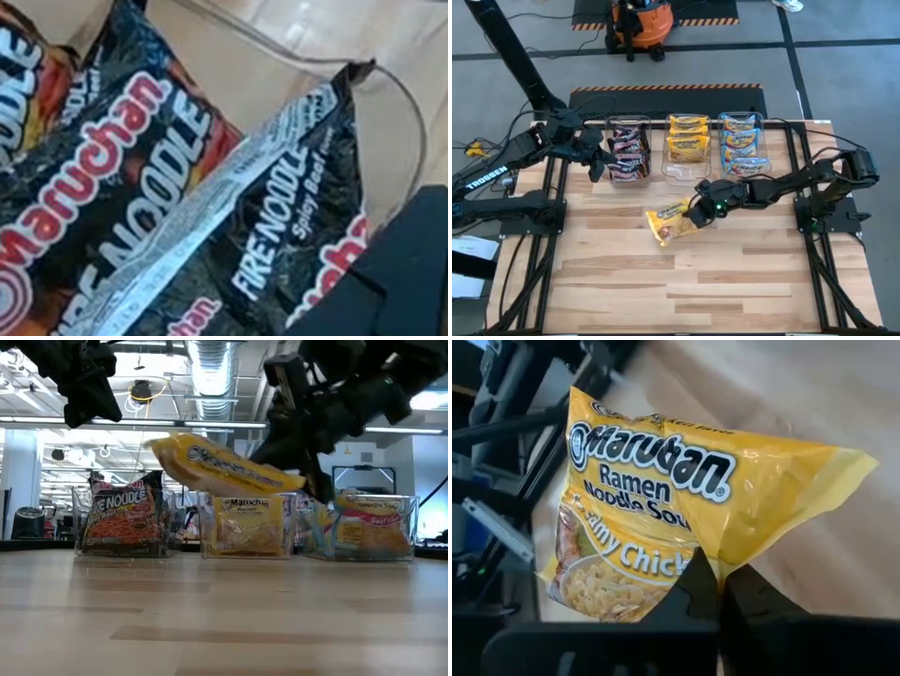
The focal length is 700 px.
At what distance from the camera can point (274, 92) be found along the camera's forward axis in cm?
36.0

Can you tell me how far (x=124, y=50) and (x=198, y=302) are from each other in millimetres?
103

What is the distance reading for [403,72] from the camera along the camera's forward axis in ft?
1.22

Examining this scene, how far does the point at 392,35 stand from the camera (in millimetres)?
378

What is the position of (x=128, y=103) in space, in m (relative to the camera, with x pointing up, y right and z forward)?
(0.023, -0.031, 0.254)

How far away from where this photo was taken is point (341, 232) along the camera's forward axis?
0.701 feet

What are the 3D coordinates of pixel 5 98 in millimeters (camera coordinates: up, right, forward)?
(25, -73, 266)

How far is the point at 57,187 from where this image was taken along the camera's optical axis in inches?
9.67

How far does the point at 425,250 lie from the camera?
0.255 feet

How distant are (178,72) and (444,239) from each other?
0.20 meters

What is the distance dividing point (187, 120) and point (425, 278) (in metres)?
0.20

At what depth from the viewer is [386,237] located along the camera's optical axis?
0.08m

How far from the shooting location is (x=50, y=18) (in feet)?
1.19

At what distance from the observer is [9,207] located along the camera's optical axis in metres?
0.24

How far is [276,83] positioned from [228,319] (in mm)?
182

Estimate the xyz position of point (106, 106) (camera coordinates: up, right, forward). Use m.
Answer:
(0.021, -0.038, 0.253)

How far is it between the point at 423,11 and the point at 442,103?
0.192ft

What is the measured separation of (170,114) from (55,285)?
0.220 feet
